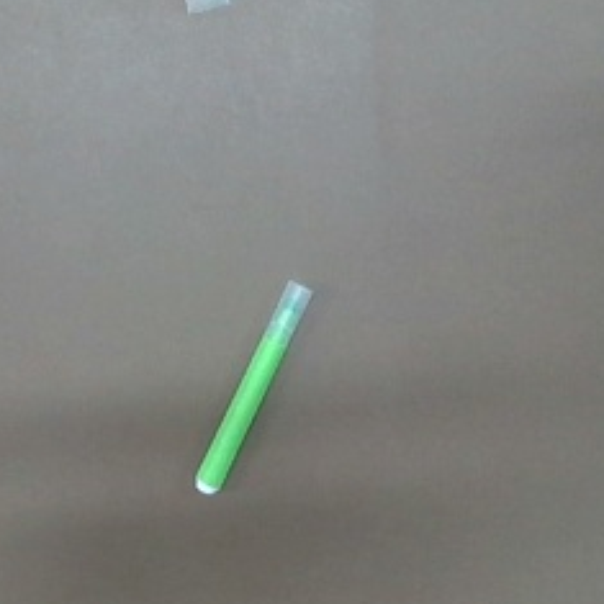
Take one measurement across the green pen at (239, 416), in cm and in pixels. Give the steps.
True size ≈ 13.3 cm
Opposite edges: (203, 493), (301, 286)
Size in pixels = √((301 − 203)² + (493 − 286)²) = 229 px
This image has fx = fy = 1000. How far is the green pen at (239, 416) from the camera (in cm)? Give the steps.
Depth = focal length × true size / size in pixels = 1000 × 13.3 / 229 = 58.1 cm
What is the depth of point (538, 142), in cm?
55.8
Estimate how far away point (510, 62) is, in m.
0.553
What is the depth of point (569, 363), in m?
0.573
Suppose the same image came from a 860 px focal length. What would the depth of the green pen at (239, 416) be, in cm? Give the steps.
Depth = focal length × true size / size in pixels = 860 × 13.3 / 229 = 49.9 cm
